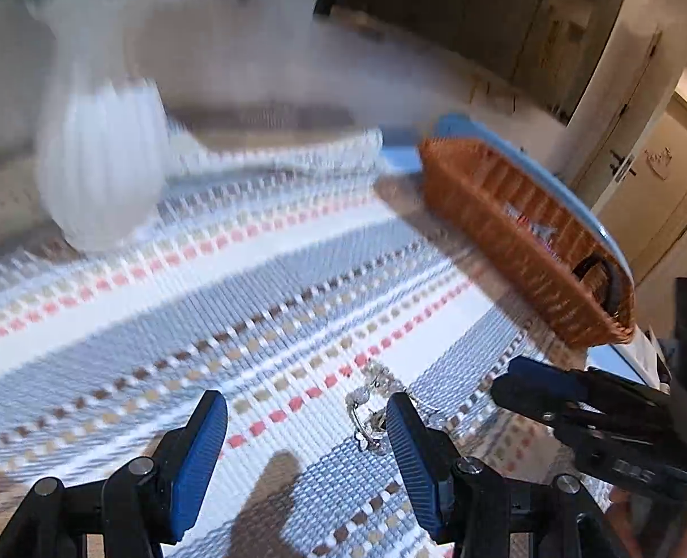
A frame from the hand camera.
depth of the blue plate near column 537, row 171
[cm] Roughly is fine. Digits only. 45
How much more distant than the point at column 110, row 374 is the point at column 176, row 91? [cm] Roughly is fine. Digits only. 12
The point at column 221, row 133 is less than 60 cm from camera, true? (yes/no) Yes.
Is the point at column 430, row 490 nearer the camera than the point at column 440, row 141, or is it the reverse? point at column 430, row 490
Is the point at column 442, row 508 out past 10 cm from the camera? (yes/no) No.
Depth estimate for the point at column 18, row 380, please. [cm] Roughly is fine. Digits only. 12
